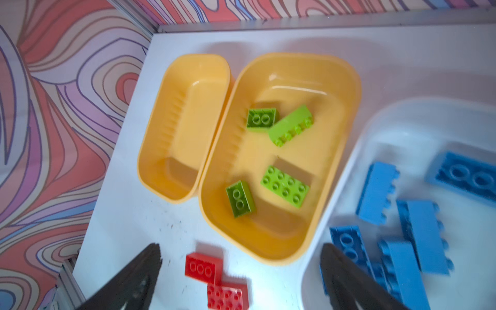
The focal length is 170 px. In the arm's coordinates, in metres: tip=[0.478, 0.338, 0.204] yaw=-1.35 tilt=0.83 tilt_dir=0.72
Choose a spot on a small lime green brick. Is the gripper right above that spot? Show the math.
Small lime green brick: pixel (241, 202)
Where the gripper would land: (294, 219)
Error right in the picture ≈ -0.079 m
Error up in the picture ≈ 0.023 m
Picture right, in the arm's axes = (cos(yaw), sin(yaw)) = (cos(-1.35), sin(-1.35)) = (0.219, -0.976)
Picture up, in the arm's axes = (-sin(yaw), cos(yaw)) = (0.976, 0.219)
Move = error right × picture right + error up × picture up = -0.079 × (0.219, -0.976) + 0.023 × (0.976, 0.219) = (0.005, 0.082) m
Goal = tip + move = (0.478, 0.338) + (0.005, 0.082) = (0.483, 0.420) m
Length of the move = √(0.005² + 0.082²) = 0.082 m
Lined up (within 0.02 m)? 0.082 ≥ 0.02, so no
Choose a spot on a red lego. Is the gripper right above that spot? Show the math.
Red lego: pixel (204, 266)
Where the gripper would land: (294, 219)
Error right in the picture ≈ -0.151 m
Error up in the picture ≈ -0.075 m
Picture right, in the arm's axes = (cos(yaw), sin(yaw)) = (cos(-1.35), sin(-1.35)) = (0.219, -0.976)
Picture up, in the arm's axes = (-sin(yaw), cos(yaw)) = (0.976, 0.219)
Move = error right × picture right + error up × picture up = -0.151 × (0.219, -0.976) + (-0.075) × (0.976, 0.219) = (-0.106, 0.131) m
Goal = tip + move = (0.478, 0.338) + (-0.106, 0.131) = (0.372, 0.469) m
Length of the move = √((-0.106)² + 0.131²) = 0.169 m
Lined up (within 0.02 m)? 0.169 ≥ 0.02, so no
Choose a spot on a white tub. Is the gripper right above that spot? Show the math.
White tub: pixel (422, 126)
Where the gripper would land: (294, 219)
Error right in the picture ≈ 0.147 m
Error up in the picture ≈ 0.099 m
Picture right, in the arm's axes = (cos(yaw), sin(yaw)) = (cos(-1.35), sin(-1.35)) = (0.219, -0.976)
Picture up, in the arm's axes = (-sin(yaw), cos(yaw)) = (0.976, 0.219)
Move = error right × picture right + error up × picture up = 0.147 × (0.219, -0.976) + 0.099 × (0.976, 0.219) = (0.129, -0.122) m
Goal = tip + move = (0.478, 0.338) + (0.129, -0.122) = (0.607, 0.216) m
Length of the move = √(0.129² + (-0.122)²) = 0.178 m
Lined up (within 0.02 m)? 0.178 ≥ 0.02, so no
